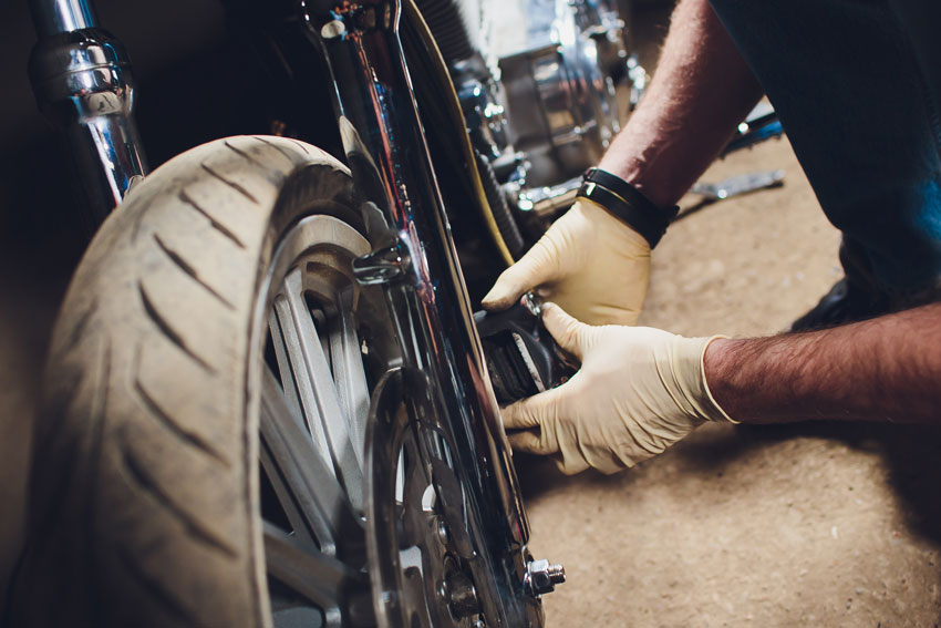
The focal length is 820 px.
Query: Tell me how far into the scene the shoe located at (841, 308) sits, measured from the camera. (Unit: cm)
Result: 79.0cm
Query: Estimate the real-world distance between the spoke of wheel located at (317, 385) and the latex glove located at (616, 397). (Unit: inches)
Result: 8.5in
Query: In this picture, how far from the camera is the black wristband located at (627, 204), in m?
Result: 0.697m
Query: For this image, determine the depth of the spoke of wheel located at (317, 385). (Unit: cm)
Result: 47.7cm
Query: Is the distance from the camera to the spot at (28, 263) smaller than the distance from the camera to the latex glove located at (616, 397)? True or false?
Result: false
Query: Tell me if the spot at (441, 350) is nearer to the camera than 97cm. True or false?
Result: true
